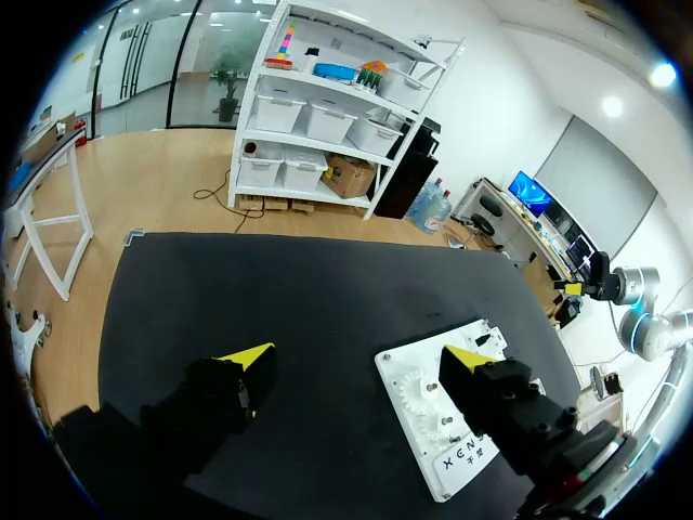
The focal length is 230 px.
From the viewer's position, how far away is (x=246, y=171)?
4.080 ft

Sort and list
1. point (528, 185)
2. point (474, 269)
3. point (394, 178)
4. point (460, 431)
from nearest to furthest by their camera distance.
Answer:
1. point (460, 431)
2. point (474, 269)
3. point (394, 178)
4. point (528, 185)

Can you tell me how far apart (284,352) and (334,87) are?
139.8 cm

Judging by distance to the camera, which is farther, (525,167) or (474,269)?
(525,167)

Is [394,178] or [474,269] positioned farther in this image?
[394,178]

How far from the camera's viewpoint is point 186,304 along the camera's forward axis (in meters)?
0.220

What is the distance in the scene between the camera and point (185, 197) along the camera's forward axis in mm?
1173

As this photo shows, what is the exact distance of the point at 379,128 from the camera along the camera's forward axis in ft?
4.188

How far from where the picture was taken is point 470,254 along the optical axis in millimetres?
655

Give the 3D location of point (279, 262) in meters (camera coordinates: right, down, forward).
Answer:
(-0.117, -0.003, 0.333)

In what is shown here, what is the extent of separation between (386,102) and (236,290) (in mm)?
1418

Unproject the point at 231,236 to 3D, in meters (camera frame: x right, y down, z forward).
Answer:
(-0.199, -0.045, 0.321)

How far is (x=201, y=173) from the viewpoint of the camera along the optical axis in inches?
54.53

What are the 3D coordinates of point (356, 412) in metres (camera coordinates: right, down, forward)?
(0.000, 0.175, 0.230)

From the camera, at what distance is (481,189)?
2479 mm

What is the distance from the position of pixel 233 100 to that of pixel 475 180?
2951 mm

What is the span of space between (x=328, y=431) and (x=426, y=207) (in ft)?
6.755

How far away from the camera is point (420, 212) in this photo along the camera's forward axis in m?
2.065

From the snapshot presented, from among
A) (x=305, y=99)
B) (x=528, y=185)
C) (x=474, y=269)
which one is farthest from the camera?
(x=528, y=185)

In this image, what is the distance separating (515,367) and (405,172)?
1.832 meters

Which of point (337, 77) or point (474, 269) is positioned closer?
point (474, 269)

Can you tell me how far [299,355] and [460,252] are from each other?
0.550 meters

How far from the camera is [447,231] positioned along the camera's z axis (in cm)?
229.8
